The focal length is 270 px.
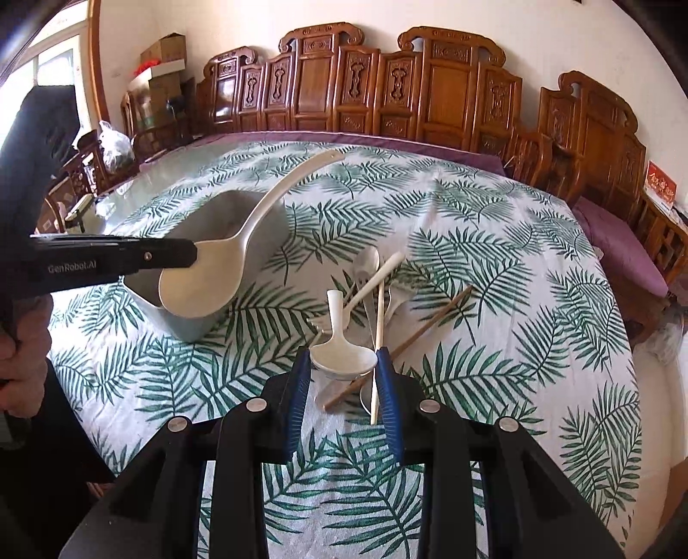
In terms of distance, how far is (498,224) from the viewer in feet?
1.225

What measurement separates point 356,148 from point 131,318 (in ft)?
2.062

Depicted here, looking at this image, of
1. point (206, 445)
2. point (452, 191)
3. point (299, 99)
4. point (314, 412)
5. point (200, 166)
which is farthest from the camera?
point (299, 99)

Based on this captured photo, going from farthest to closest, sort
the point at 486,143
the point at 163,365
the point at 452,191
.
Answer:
the point at 486,143 → the point at 452,191 → the point at 163,365

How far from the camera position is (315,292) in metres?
0.277

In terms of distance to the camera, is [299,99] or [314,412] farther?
[299,99]

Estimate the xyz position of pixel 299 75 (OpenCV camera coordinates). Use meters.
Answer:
(-0.245, -1.206, 1.113)

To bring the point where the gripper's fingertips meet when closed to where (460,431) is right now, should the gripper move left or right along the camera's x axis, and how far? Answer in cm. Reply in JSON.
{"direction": "right", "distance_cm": 3.4}

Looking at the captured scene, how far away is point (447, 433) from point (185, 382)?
22.5cm

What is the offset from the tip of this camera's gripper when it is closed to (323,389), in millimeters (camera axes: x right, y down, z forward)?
(-17, 43, 73)

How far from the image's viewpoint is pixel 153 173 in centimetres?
67.0

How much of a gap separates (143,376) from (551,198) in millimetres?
839

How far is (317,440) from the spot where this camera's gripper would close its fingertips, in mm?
89

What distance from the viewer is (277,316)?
0.838ft

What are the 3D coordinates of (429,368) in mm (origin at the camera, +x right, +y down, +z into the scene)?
(75, 67, 213)

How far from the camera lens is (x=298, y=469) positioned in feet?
0.514

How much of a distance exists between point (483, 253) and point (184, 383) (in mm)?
381

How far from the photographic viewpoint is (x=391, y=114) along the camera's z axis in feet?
3.516

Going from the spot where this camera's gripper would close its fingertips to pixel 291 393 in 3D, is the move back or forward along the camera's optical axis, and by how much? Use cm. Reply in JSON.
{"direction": "back", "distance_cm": 4.2}

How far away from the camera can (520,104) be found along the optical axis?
778mm

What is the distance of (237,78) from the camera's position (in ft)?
4.024

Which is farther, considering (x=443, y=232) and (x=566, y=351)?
(x=443, y=232)

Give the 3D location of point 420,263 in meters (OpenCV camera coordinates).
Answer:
(0.092, -0.032, 0.305)

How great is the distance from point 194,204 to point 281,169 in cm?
20.4

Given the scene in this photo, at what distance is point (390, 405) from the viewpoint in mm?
84

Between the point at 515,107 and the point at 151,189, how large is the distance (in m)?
1.457

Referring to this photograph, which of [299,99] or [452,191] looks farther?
[299,99]
